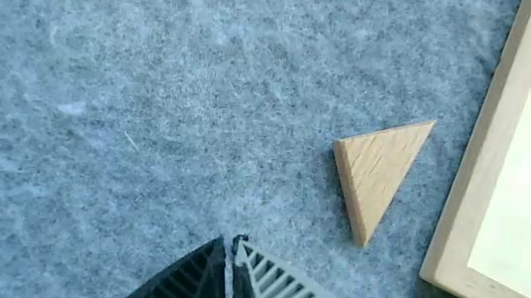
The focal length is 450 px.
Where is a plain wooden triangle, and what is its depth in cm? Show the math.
Location: (380, 172)
Edges: (333, 147), (399, 184)
Apparent size = sqrt((399 - 333)^2 + (184 - 147)^2) = 76 px
Real size: about 2.4 cm
Depth = focal length * real size / apparent size = 450 * 2.4 / 76 = 14.2 cm
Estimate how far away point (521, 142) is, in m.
0.16
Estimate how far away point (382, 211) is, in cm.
13.9
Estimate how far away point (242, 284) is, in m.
0.12
